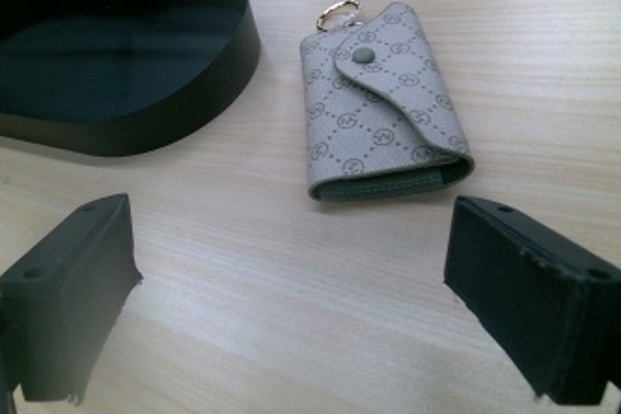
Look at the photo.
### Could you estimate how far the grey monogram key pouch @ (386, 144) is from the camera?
about 16.6 centimetres

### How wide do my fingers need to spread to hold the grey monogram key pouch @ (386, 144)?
about 6.1 centimetres

